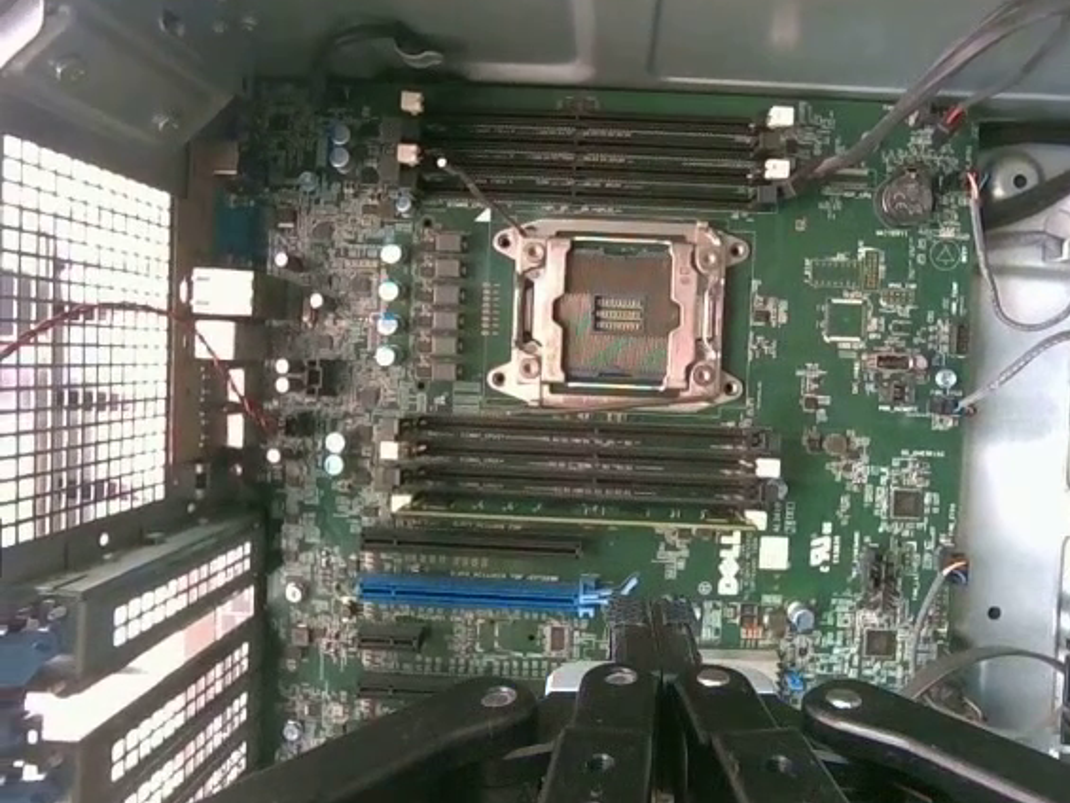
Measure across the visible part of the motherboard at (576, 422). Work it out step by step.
True span: about 27.8 cm
Edges: (273, 419), (958, 426)
Span in pixels = sqrt((958 - 273)^2 + (426 - 419)^2) = 685 px
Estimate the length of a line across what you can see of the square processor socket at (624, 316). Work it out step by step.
True span: about 8.4 cm
Edges: (514, 312), (722, 320)
Span in pixels = sqrt((722 - 514)^2 + (320 - 312)^2) = 208 px
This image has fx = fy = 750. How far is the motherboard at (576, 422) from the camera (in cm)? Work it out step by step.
Distance = focal length * true span / span in pixels = 750 * 27.8 / 685 = 30.4 cm
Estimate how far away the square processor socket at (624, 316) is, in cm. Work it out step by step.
Distance = focal length * true span / span in pixels = 750 * 8.4 / 208 = 30.3 cm
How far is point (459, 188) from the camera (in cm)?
30.3
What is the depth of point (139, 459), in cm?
25.7
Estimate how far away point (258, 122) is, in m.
0.306
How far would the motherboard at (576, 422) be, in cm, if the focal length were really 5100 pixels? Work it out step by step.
Distance = focal length * true span / span in pixels = 5100 * 27.8 / 685 = 207.0 cm
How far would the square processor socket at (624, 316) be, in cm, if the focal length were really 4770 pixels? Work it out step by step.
Distance = focal length * true span / span in pixels = 4770 * 8.4 / 208 = 192.6 cm
